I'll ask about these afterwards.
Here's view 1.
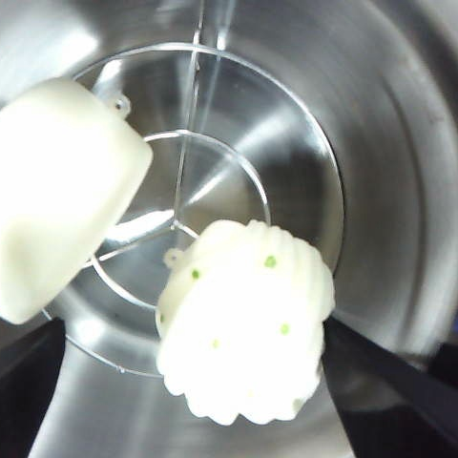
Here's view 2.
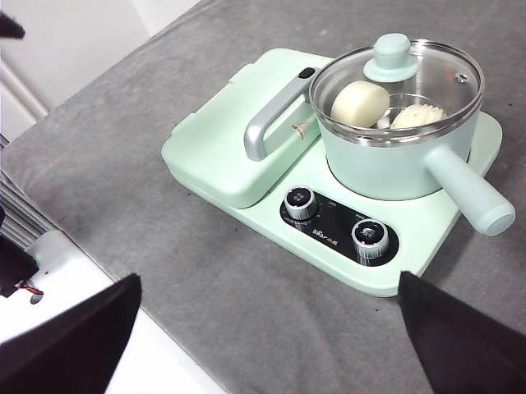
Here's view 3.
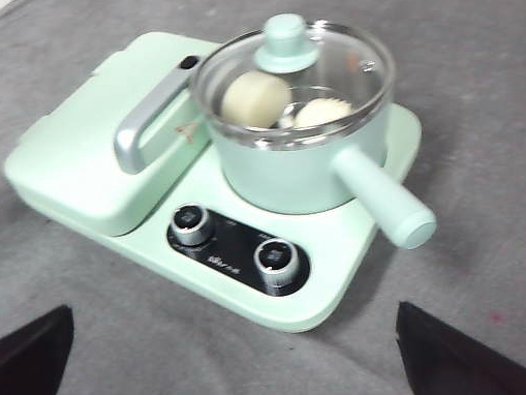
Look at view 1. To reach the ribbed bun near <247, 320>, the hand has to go right.
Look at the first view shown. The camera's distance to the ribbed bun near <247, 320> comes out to 11 centimetres.
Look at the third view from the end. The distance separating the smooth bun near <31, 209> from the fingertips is 6 centimetres.
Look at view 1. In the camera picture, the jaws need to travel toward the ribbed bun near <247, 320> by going up.
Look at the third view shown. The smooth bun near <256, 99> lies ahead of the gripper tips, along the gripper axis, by 30 centimetres.
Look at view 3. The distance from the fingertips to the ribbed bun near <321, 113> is 28 centimetres.
